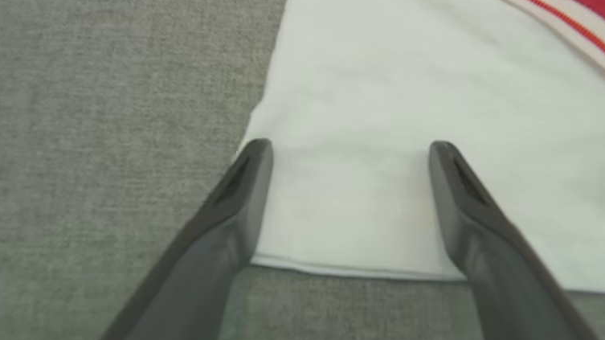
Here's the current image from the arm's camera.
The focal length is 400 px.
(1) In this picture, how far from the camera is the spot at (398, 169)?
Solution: Somewhere near 0.104 metres.
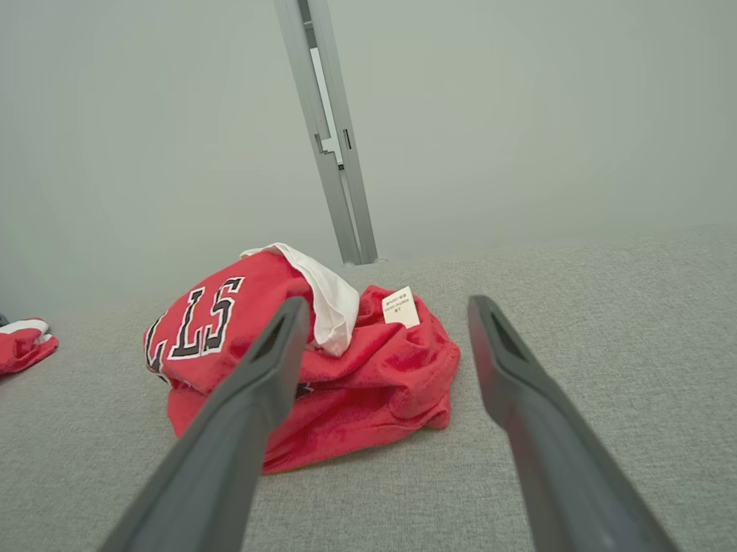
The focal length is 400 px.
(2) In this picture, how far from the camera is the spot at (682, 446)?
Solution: Somewhere near 0.209 metres.
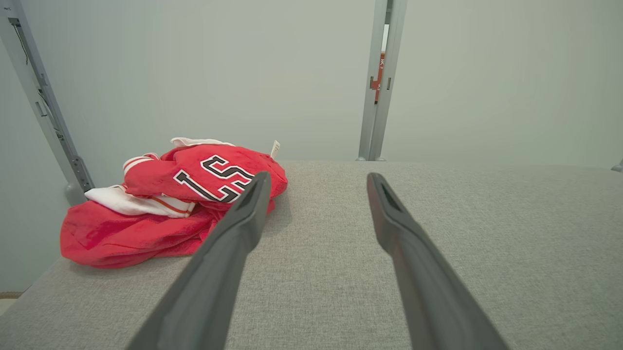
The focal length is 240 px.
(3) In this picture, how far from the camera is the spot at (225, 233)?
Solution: Somewhere near 0.073 metres.
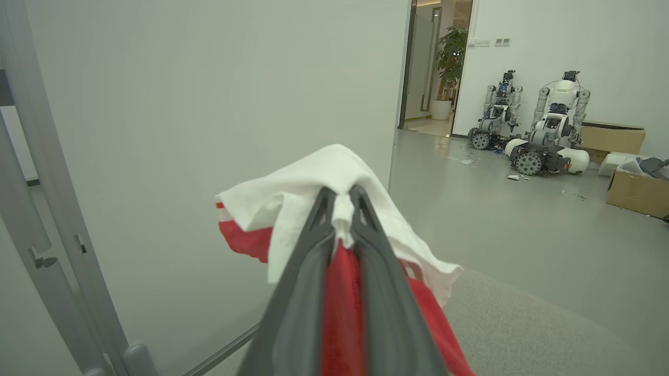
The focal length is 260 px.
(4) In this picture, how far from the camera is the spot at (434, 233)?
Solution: Somewhere near 1.416 metres.
